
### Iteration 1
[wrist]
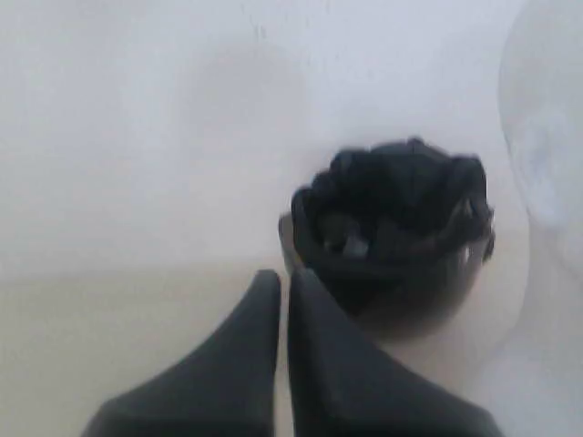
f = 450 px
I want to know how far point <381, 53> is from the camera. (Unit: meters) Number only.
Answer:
0.590
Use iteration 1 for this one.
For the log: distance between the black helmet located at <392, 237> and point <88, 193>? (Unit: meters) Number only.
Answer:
0.396

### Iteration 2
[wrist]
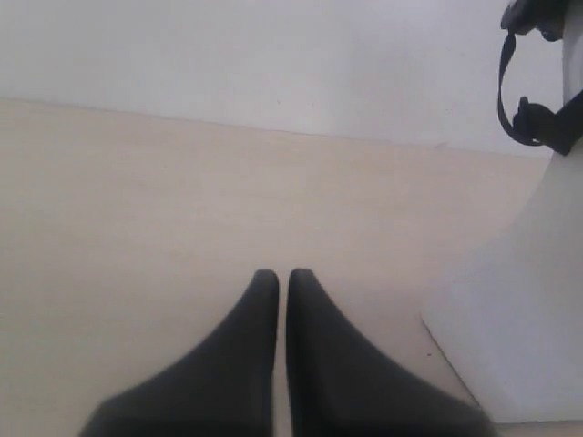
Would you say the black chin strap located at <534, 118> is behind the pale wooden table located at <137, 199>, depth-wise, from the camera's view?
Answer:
nope
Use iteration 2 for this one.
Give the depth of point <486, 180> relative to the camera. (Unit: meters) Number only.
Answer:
0.664

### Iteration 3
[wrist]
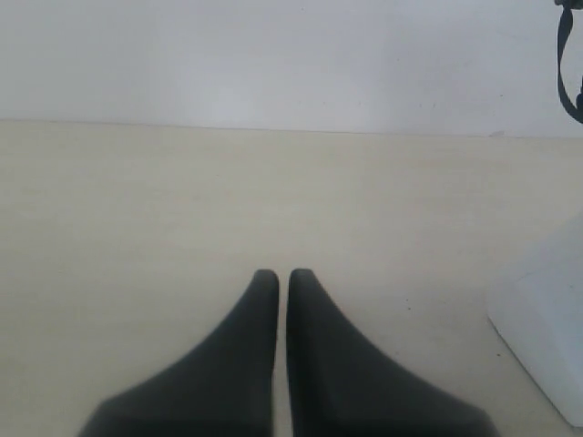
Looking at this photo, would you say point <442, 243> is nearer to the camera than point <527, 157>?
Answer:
yep
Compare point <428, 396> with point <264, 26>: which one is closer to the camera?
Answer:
point <428, 396>
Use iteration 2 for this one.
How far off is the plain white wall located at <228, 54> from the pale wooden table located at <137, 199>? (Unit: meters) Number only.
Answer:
0.275
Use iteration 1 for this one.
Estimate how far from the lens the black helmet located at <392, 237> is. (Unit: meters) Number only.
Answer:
0.547
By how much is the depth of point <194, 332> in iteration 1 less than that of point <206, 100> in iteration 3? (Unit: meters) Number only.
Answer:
0.140
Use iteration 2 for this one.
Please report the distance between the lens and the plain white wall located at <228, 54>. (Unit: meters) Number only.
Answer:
0.651
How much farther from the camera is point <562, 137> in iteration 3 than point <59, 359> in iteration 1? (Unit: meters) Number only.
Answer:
0.218
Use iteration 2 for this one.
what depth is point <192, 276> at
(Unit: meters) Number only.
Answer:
0.400
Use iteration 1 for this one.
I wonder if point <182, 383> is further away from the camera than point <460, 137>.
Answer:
nope
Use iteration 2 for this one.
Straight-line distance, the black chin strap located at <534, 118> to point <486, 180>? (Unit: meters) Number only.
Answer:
0.405
